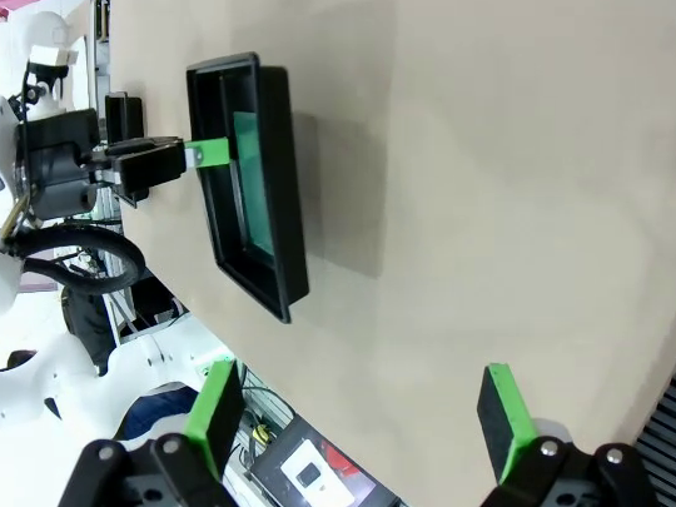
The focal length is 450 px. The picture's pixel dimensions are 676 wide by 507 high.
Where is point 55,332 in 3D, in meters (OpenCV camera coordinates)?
(-2.011, 0.562, 2.723)

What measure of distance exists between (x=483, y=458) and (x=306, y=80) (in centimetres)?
32.2

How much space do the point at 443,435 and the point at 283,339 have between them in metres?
0.209

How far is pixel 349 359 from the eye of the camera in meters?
0.390

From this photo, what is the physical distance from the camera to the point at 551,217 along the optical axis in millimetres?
220

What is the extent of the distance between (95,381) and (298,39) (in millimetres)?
726

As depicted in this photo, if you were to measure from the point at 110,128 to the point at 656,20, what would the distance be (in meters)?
0.797

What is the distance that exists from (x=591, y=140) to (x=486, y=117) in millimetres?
62

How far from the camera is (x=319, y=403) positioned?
45.2 cm

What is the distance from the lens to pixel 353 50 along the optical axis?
0.957 ft

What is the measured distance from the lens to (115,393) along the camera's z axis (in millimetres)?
759

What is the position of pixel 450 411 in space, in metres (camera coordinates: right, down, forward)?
(0.083, 0.118, 0.314)

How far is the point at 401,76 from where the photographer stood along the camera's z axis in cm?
26.9

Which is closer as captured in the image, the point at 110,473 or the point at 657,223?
the point at 110,473

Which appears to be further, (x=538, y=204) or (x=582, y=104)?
(x=538, y=204)

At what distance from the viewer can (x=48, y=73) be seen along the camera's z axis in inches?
11.09

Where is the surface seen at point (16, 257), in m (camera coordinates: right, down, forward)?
(-0.287, 0.004, 0.329)

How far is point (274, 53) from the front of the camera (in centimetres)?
35.8

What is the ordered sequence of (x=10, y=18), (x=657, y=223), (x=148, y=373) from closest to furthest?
(x=657, y=223)
(x=148, y=373)
(x=10, y=18)

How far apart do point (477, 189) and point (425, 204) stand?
0.137ft

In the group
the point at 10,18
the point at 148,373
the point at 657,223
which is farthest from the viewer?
the point at 10,18

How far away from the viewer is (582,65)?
18.3 centimetres

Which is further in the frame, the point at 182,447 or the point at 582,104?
the point at 582,104
